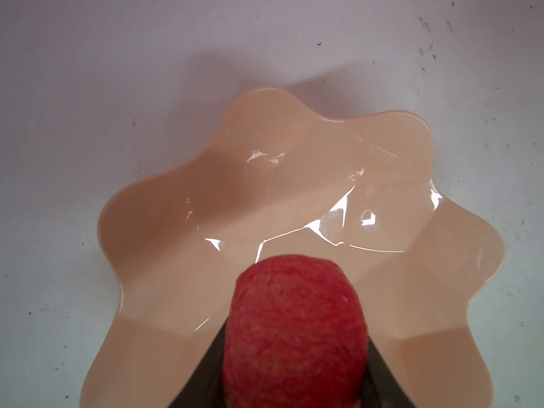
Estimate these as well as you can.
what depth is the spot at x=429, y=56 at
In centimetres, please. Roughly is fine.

21cm

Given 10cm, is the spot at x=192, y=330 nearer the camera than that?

nope

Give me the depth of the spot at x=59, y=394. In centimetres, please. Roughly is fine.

18cm

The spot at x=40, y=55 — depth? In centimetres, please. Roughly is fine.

18cm

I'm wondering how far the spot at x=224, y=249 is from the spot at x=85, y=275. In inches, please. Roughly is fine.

4in

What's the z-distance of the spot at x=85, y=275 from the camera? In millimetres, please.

184mm

